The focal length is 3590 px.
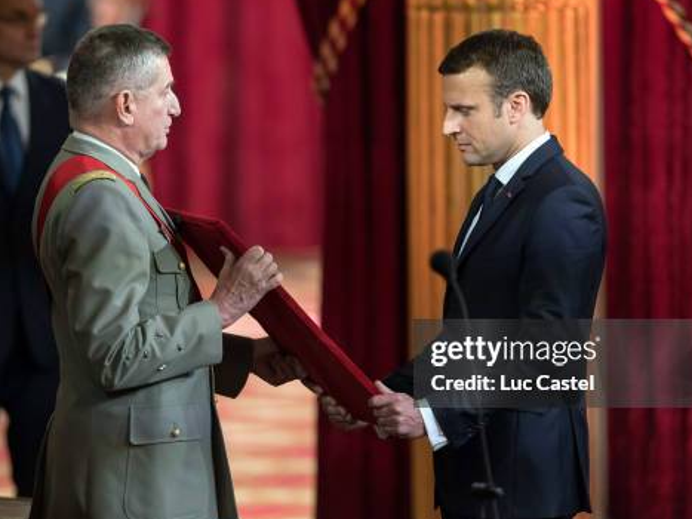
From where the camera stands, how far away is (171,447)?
22.6ft

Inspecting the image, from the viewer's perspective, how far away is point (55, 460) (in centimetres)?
700

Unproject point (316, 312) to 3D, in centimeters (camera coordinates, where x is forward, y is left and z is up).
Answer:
(2317, 19, -34)

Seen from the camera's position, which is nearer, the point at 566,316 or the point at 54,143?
the point at 566,316

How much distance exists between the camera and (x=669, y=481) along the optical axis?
10972 mm

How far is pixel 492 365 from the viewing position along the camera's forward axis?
691 centimetres

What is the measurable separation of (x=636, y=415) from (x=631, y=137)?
2.80 ft

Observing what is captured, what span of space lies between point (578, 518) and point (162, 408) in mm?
3947

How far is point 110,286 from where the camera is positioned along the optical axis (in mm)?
6580

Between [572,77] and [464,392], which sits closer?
[464,392]

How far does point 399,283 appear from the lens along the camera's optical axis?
11.0 m

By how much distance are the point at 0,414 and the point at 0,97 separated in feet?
25.1

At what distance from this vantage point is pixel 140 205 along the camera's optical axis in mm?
6815

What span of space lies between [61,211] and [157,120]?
10.9 inches

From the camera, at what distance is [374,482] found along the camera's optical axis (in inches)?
437

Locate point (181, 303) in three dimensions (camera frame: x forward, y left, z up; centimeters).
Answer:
(698, 32, -9)

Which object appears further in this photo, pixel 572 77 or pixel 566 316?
pixel 572 77

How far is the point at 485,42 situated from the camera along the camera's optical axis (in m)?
7.08

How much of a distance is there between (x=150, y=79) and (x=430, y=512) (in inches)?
165

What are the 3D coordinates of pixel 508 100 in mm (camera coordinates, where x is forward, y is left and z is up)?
(7013, -318, 311)

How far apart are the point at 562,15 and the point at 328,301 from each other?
4.45ft
